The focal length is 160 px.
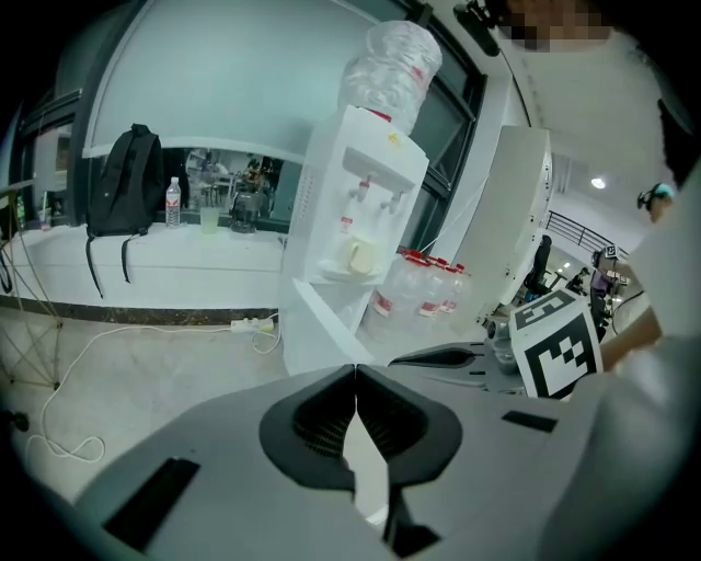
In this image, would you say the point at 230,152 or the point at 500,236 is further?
the point at 500,236

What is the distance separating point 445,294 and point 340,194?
37.80 inches

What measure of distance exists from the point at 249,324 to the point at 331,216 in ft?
1.99

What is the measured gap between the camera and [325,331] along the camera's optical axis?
1.001 ft

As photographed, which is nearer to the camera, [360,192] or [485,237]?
[360,192]

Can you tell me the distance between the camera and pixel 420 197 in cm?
153.2

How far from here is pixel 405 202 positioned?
18.30 inches

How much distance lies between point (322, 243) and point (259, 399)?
37.9 cm

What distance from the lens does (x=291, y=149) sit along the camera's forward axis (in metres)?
0.71

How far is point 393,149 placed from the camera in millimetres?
344

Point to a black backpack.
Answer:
(129, 181)

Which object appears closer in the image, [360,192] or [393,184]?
[360,192]

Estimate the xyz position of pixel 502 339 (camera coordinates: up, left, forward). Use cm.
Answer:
(-5.6, -14.5, 12.4)

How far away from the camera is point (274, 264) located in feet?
2.10

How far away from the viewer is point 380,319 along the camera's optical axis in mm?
876

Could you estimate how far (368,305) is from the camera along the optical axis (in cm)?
94.5

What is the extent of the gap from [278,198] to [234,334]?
80.7cm

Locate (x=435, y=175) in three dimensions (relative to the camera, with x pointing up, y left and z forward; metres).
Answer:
(0.853, -0.660, 1.117)
